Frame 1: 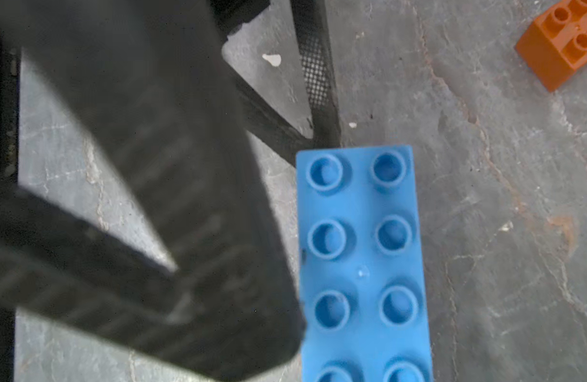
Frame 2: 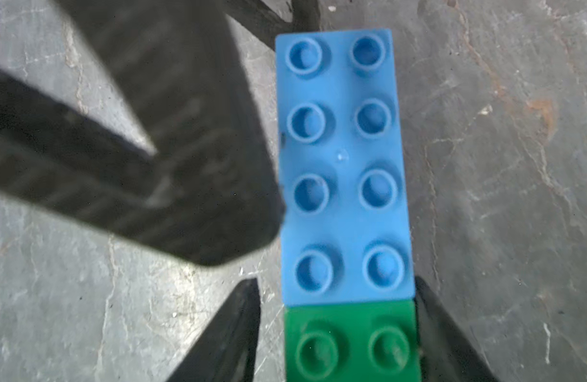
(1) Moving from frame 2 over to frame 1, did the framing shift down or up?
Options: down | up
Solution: up
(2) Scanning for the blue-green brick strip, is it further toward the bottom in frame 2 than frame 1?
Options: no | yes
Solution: no
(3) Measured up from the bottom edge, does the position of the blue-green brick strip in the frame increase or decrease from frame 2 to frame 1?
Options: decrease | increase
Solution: decrease
